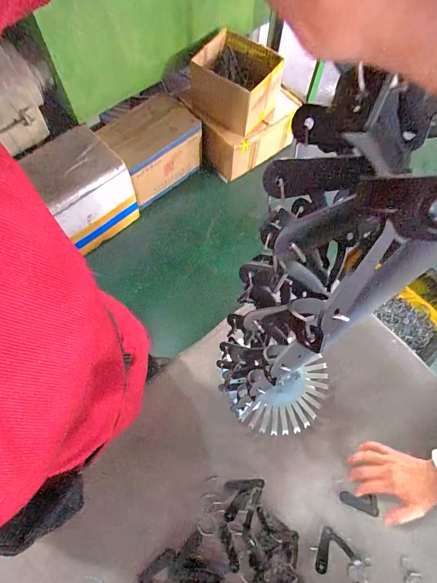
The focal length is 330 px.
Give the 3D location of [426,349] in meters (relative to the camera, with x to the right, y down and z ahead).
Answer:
(0.551, 0.159, 0.870)

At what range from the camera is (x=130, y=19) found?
1.257m

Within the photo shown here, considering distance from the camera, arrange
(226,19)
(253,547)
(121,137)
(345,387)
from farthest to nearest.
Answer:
(226,19), (121,137), (345,387), (253,547)

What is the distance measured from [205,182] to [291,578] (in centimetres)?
151.0

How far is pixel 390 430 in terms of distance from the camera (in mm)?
649

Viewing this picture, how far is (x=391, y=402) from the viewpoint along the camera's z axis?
67.6 centimetres

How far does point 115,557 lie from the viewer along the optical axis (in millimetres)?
529

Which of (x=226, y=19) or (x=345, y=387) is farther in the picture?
(x=226, y=19)

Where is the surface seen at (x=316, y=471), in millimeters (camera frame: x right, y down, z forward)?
(189, 348, 600)

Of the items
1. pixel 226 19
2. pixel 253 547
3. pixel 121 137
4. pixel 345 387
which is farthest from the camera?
pixel 226 19

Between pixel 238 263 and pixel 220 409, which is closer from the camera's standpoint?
pixel 220 409

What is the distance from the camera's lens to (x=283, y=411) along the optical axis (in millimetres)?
601

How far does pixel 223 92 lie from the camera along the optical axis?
4.689 feet

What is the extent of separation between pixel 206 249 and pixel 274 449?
3.678 feet

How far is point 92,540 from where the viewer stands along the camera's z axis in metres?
0.533

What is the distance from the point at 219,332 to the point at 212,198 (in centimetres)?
103.3

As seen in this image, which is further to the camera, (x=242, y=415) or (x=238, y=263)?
(x=238, y=263)

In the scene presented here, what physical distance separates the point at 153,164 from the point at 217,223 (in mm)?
376

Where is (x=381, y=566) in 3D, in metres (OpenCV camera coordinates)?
(0.292, 0.493, 0.540)

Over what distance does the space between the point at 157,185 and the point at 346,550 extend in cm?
145.6

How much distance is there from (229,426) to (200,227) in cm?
114.4

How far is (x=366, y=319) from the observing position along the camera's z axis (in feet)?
2.402

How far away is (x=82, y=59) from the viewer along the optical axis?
127.3 centimetres
